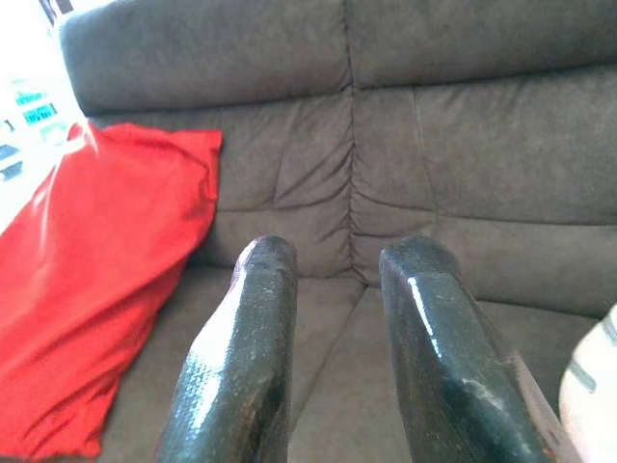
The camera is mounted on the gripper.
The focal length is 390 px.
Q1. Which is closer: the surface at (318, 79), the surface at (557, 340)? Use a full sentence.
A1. In the comparison between the surface at (318, 79) and the surface at (557, 340), the closer to the camera is the surface at (557, 340).

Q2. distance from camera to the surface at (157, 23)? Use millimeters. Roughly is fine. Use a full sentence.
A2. In this image, the depth of the surface at (157, 23) is roughly 695 mm.

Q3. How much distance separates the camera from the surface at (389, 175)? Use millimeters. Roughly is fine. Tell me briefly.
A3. The scene depth at the surface at (389, 175) is 602 mm.

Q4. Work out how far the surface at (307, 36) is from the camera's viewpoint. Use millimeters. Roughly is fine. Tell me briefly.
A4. The scene depth at the surface at (307, 36) is 595 mm.

